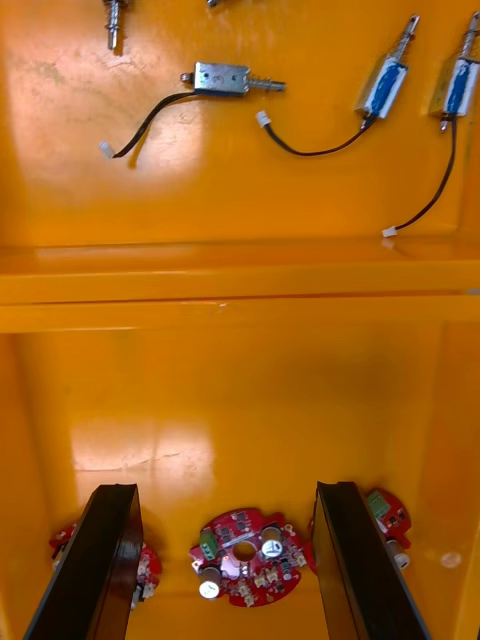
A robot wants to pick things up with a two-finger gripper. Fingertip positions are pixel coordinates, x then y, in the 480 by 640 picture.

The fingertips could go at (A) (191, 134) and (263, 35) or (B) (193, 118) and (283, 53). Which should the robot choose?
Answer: A

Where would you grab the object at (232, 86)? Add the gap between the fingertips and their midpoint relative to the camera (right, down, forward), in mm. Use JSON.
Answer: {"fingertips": [[230, 118], [234, 47]], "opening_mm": 37, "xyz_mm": [1, -130, 223]}

